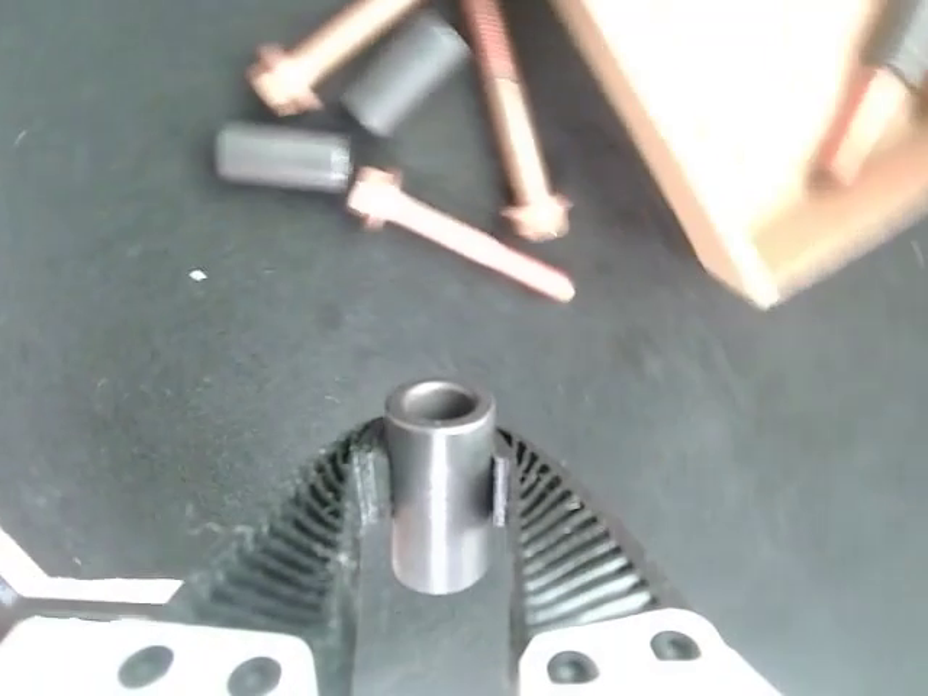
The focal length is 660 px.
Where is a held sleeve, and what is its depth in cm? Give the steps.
Position in the image: (438, 500)
Endpoints: (440, 379), (452, 591)
Size in the image = sqrt((452 - 440)^2 + (591 - 379)^2) = 212 px
True size ≈ 4.0 cm
Distance from the camera = focal length * true size / size in the image = 660 * 4.0 / 212 = 12.5 cm
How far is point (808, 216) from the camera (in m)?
0.22
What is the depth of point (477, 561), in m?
0.12
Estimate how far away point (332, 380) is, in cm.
23.6
